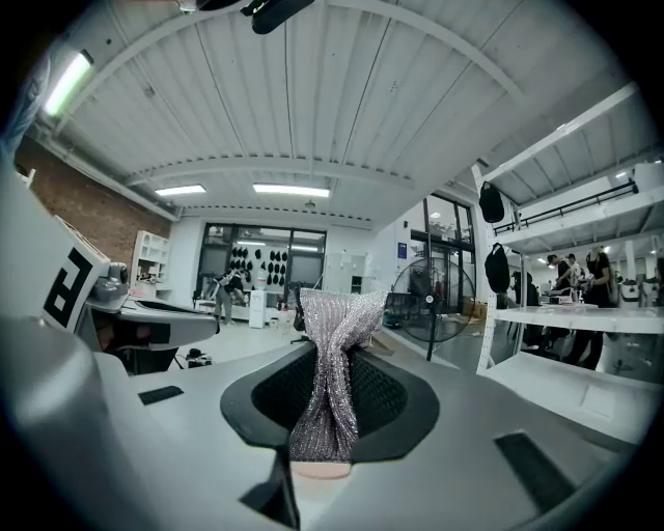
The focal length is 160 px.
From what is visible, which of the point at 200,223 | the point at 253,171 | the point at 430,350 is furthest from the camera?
the point at 200,223

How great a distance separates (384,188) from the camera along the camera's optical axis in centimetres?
244.5

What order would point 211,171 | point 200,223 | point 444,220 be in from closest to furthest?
1. point 211,171
2. point 200,223
3. point 444,220

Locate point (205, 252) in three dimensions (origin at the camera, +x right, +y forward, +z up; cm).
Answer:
(-328.7, 335.6, 37.8)

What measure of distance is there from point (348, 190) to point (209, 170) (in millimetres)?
2308

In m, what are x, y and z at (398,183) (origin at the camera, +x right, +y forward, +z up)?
(1.016, 2.146, 1.309)

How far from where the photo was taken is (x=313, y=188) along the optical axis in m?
2.094

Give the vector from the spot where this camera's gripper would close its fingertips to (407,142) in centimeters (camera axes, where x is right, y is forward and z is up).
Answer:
(90.9, 139.5, 158.0)

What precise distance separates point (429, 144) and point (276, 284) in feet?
12.584

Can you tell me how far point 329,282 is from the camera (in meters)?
3.271

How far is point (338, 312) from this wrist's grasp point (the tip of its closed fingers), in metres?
0.023

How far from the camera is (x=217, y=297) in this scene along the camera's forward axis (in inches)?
105.76

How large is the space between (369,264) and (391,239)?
114.0 centimetres

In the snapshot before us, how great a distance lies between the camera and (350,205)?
320.5 centimetres

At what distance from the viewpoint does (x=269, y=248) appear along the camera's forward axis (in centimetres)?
366.8

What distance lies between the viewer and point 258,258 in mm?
3596

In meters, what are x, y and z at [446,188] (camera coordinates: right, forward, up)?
(3.908, 4.351, 2.732)

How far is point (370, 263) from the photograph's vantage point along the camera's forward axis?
348.8 cm

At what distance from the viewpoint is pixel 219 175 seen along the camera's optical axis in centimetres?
211.4

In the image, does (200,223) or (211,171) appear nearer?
(211,171)

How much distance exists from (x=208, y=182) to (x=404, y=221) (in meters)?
4.810

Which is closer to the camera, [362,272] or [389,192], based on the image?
[389,192]

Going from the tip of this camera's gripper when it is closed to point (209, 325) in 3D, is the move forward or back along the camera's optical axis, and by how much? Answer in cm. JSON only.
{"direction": "forward", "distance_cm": 2.2}

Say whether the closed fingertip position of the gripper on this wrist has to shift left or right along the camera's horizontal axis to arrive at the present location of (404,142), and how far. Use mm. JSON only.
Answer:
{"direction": "right", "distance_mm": 870}

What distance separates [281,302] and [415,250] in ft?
12.685

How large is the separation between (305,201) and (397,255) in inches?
105.46

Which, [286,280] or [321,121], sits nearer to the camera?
[321,121]
